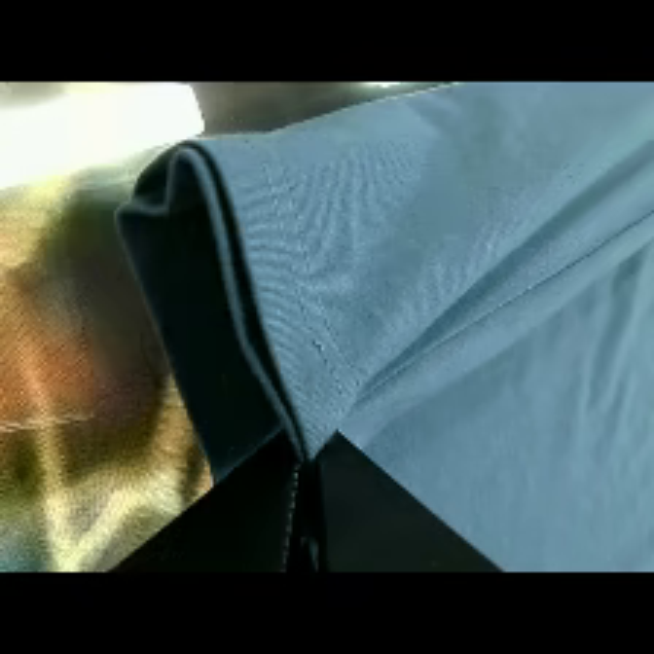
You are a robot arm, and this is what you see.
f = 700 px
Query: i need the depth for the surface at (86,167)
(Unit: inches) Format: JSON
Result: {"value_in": 7.5}
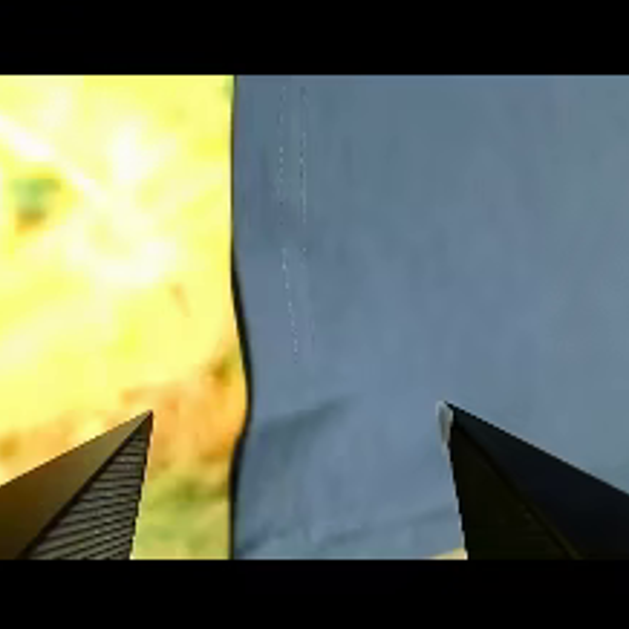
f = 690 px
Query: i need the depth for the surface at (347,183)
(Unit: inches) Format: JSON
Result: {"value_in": 8.5}
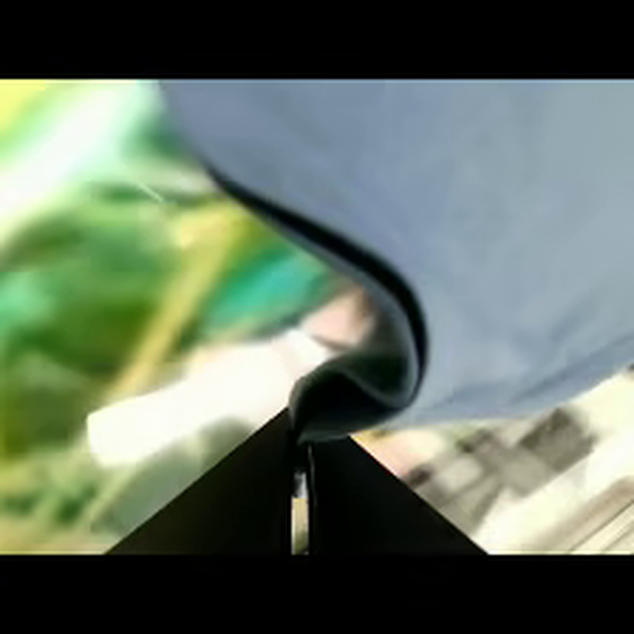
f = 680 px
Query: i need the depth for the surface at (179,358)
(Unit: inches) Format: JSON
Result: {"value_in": 7.4}
